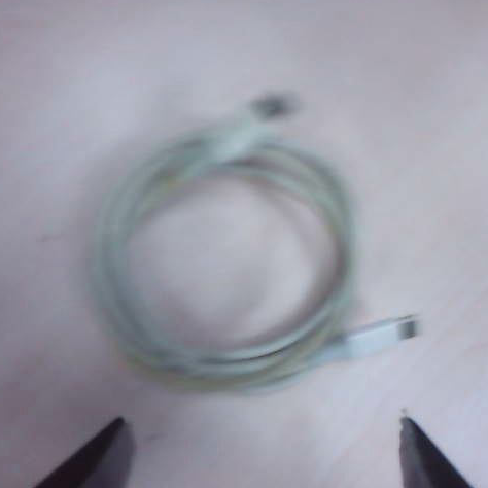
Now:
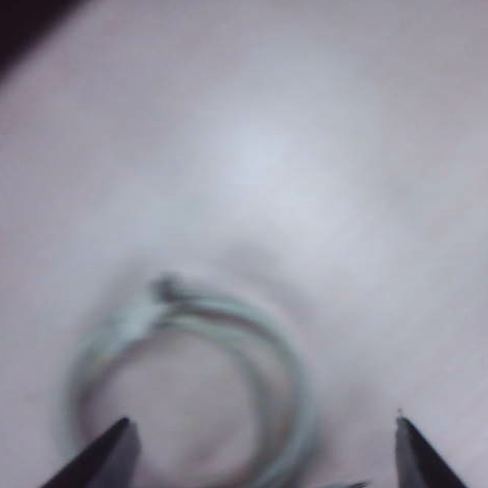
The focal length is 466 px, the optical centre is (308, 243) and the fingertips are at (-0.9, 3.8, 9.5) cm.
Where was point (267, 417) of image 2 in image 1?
[315, 265]
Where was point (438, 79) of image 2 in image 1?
out of view
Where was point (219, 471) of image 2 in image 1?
[269, 315]
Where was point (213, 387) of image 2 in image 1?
[263, 237]
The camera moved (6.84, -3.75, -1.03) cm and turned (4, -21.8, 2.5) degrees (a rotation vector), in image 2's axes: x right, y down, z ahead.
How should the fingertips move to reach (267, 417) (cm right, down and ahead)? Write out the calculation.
In image 1: (315, 265)
Lens distortion: small
Without the rotation = (315, 265) rotated by (-4, 21.8, -2.5) degrees = (505, 297)
Parallax in x = 505 - 267 = 238 px
Pixels from centre = 505 - 308 = 197 px
Depth = (focal length · move right - pixels from centre · move ahead) / parallax = (466 · 6.84 - 197 · (-1.03)) / 238 = (3187.44 - (-202.91)) / 238 = 3390.35 / 238 = 14.2 cm
Right of the camera = (x - centre x) · depth / focal length = (267 - 308) · 14.2 / 466 = -1.2 cm
Down from the camera = (y - centre y) · depth / focal length = (417 - 243) · 14.2 / 466 = 5.3 cm
From the fingertips = (right, down, depth) - fingertips = (-1.2, 5.3, 14.2) - (-0.9, 3.8, 9.5) = (-0.3, 1.5, 4.7) cm
Between the fingers? no
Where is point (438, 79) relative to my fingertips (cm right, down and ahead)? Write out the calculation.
In image 1: out of view, so can't triangulate
Estimated depth ≈ 15.4 cm
Right of the camera = (x - centre x) · depth / focal length = (438 - 308) · 15.4 / 466 = 4.3 cm
Down from the camera = (y - centre y) · depth / focal length = (79 - 243) · 15.4 / 466 = -5.4 cm
From the fingertips = (right, down, depth) - fingertips = (4.3, -5.4, 15.4) - (-0.9, 3.8, 9.5) = (5.2, -9.2, 5.9) cm
Between the fingers? no
